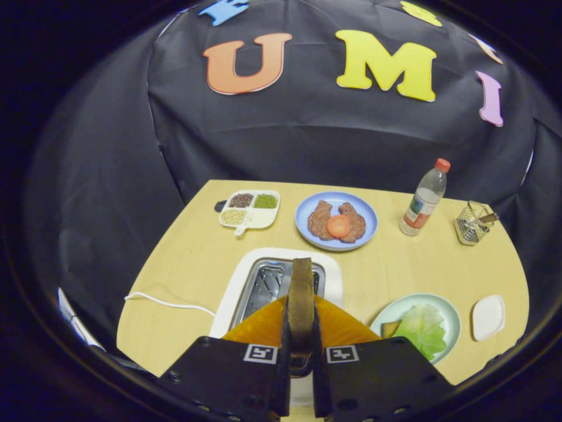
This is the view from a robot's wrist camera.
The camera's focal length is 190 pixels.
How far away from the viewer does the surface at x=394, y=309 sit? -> 24.7 cm
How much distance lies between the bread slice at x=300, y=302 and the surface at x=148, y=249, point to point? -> 88.6 cm
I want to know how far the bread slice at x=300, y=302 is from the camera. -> 10.7 cm
